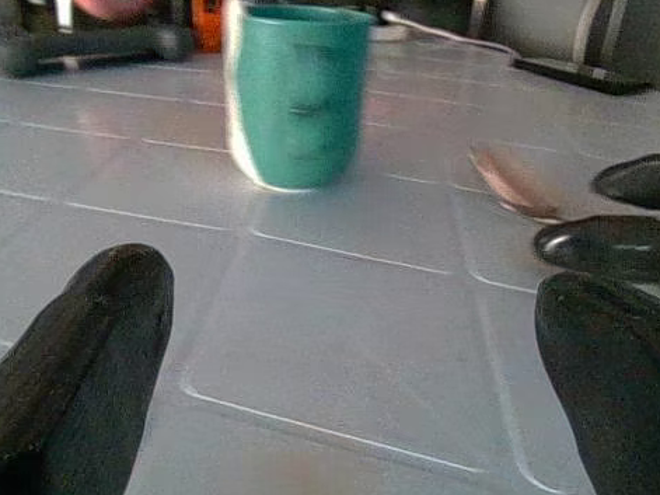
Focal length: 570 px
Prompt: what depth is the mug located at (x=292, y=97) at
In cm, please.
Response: The depth is 27.8 cm.

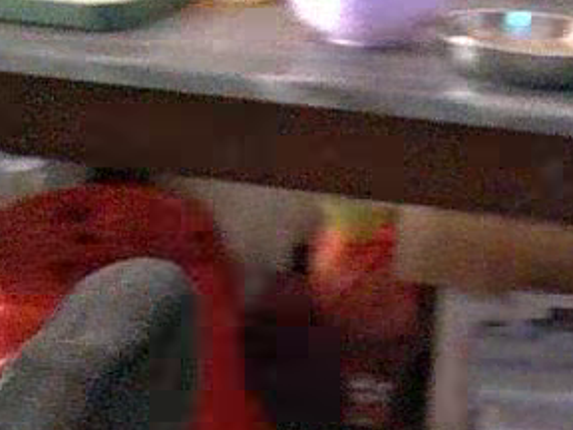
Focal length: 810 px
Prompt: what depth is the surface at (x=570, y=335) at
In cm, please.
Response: The depth is 103.9 cm.

